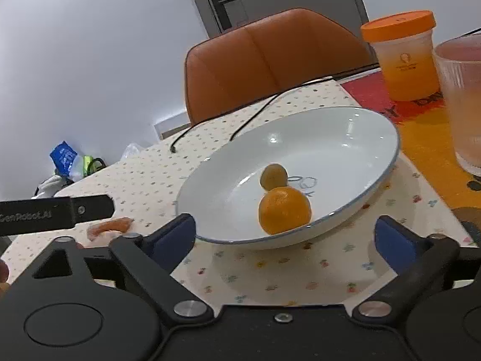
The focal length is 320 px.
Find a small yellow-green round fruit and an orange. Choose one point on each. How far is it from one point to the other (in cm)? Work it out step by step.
Small yellow-green round fruit: pixel (273, 177), depth ≈ 28.7 cm
Orange: pixel (285, 207), depth ≈ 22.6 cm
Gap in the image plane ≈ 1.9 cm
Depth gap = 28.7 - 22.6 = 6.1 cm
Total distance = √(gap in the image plane² + depth gap²) = √(1.9² + 6.1²) = 6.4 cm
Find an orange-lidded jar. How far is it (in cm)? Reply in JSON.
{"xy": [399, 38], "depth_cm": 35.9}
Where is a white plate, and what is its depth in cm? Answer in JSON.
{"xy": [336, 154], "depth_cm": 31.9}
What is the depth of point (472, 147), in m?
0.22
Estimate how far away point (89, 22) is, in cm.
156.9
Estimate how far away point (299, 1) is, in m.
1.65
